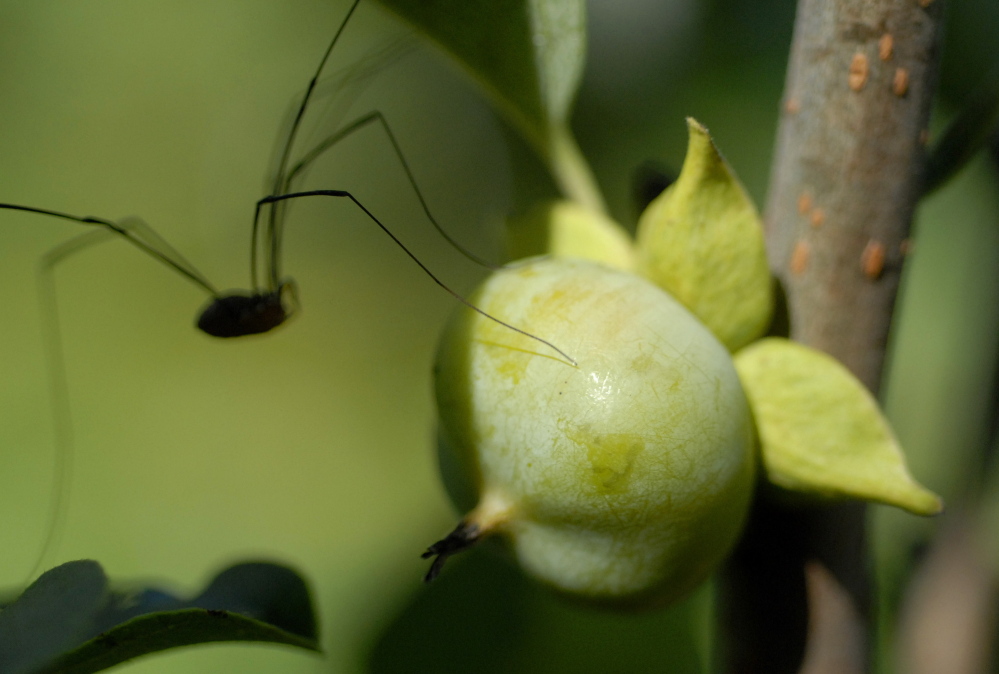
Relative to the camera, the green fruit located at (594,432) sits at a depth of 6.6 cm.
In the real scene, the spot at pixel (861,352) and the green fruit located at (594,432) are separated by 2.4 cm, point to point.
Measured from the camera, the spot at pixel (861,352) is 7.7 cm away.
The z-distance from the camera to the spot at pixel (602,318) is 6.8 cm.
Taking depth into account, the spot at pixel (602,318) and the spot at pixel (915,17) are 2.9 cm apart.
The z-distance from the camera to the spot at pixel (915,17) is 7.0 cm.
